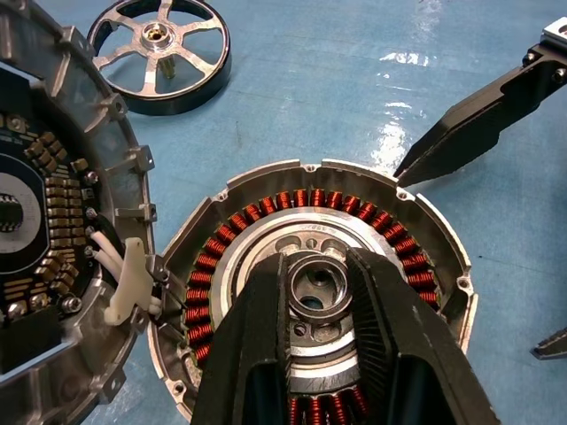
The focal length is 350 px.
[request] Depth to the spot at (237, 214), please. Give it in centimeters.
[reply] 12.8
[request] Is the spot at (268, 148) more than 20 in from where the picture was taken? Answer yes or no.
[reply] no
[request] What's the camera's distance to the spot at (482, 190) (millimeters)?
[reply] 158
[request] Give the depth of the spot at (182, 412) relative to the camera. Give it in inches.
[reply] 3.4
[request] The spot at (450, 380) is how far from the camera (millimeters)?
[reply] 57
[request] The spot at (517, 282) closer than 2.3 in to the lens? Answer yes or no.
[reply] no
